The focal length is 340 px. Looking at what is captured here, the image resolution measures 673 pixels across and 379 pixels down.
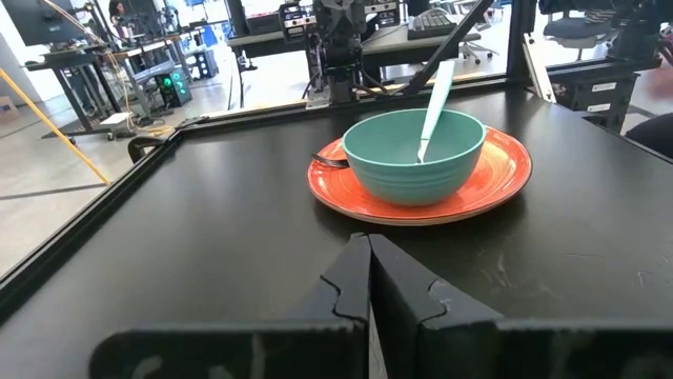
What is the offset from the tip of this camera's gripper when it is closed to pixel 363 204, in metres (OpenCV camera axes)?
(0.016, -0.005, 0.268)

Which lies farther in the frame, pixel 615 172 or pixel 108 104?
pixel 108 104

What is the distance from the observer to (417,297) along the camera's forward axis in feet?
0.217

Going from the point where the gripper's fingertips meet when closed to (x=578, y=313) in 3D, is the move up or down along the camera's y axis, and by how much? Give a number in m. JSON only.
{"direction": "down", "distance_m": 0.067}

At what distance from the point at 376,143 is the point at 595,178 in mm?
245

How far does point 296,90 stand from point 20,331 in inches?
124.57

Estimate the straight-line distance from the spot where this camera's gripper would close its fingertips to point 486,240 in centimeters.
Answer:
24.6

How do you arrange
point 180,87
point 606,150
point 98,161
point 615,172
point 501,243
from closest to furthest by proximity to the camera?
point 501,243 → point 615,172 → point 606,150 → point 98,161 → point 180,87

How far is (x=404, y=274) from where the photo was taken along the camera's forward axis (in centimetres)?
7.7

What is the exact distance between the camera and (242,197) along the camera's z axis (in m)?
0.470

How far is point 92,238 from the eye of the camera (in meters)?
0.439

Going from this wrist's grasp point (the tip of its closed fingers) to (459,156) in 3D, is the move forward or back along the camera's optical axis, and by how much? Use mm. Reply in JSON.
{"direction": "forward", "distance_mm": 190}

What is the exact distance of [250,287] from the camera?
0.317 metres

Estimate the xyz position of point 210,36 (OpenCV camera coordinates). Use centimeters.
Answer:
(-197.2, -239.2, 518.8)

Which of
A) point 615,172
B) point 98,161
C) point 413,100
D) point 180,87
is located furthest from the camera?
point 180,87

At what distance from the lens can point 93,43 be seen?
3490mm

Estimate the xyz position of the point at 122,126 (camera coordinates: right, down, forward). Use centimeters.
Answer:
(-233.7, -70.5, 363.7)

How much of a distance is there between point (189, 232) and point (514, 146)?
40.5 cm

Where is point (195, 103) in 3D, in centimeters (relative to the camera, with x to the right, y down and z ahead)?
(-179.7, -110.3, 422.1)

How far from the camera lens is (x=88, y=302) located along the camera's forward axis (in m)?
0.335

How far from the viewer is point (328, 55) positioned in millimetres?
667

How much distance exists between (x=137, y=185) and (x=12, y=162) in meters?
4.343

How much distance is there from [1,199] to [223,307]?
3.627 m

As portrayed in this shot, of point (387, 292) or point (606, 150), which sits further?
point (606, 150)

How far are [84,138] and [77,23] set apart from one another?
4.064 feet

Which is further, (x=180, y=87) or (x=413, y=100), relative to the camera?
(x=180, y=87)

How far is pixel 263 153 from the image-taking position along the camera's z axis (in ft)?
1.948
